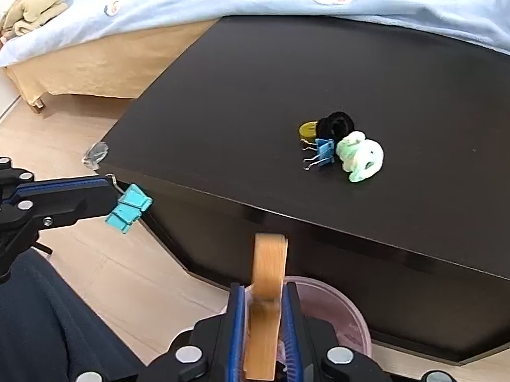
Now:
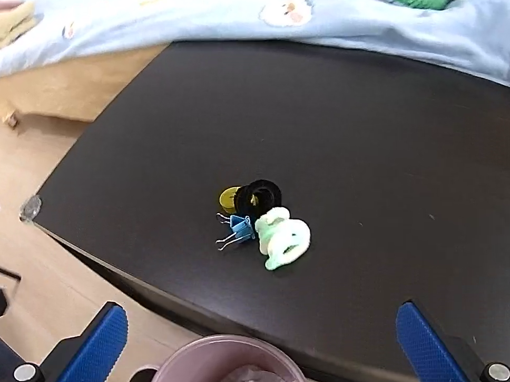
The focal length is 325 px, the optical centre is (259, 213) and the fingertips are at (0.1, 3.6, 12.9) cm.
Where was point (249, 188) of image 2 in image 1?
[328, 120]
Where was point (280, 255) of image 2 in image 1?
[362, 170]
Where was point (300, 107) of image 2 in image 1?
[353, 67]
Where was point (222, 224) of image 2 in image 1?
[303, 150]
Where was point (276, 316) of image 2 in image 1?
[361, 221]
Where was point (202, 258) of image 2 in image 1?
[288, 178]
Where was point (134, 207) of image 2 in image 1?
[213, 142]
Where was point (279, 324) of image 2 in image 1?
[364, 227]
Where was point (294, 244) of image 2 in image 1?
[372, 161]
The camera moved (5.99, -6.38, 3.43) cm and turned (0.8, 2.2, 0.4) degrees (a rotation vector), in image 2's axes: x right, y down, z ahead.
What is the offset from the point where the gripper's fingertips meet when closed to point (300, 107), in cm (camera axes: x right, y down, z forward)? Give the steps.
Match in image 1: (353, 67)
Lens distortion: too large to triangulate
Depth ≈ 34.3 cm
Right of the camera ≈ 4.5 cm
Down from the camera ≈ -11.8 cm
Offset = (right, down, depth) − fingertips = (4.5, -11.8, 34.3) − (0.1, 3.6, 12.9) = (4.4, -15.4, 21.4) cm
Between the fingers? no
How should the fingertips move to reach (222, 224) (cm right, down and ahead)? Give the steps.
Match in image 1: (303, 150)
Lens distortion: small
Corrected for the turn = (303, 150) rotated by (-0.8, -2.2, -0.4) degrees = (290, 155)
Shift in y = 155 − 224 = -69 px
Pixels from centre = 155 − 213 = -58 px
Depth = (focal length × move down − pixels from centre × move ahead) / shift = (325 × (-6.38) − (-58) × 3.43) / (-69) = (-2073.5 − (-198.94)) / (-69) = -1874.56 / (-69) = 27.2 cm
Right of the camera = (x − centre x) × depth / focal length = (222 − 259) × 27.2 / 325 = -3.1 cm
Down from the camera = (y − centre y) × depth / focal length = (224 − 213) × 27.2 / 325 = 0.9 cm
Offset = (right, down, depth) − fingertips = (-3.1, 0.9, 27.2) − (0.1, 3.6, 12.9) = (-3.2, -2.7, 14.3) cm
Between the fingers? no
